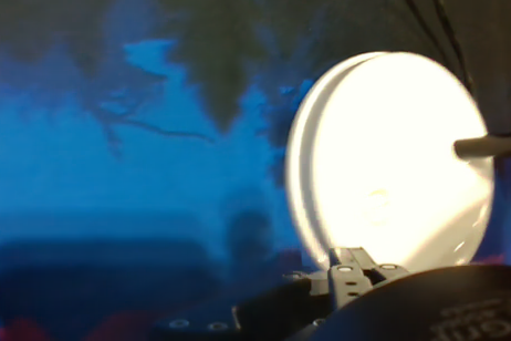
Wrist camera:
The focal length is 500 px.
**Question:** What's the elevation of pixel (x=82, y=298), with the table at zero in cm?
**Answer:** Around 0.0 centimeters.

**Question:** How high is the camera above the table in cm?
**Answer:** Around 22.1 centimeters.

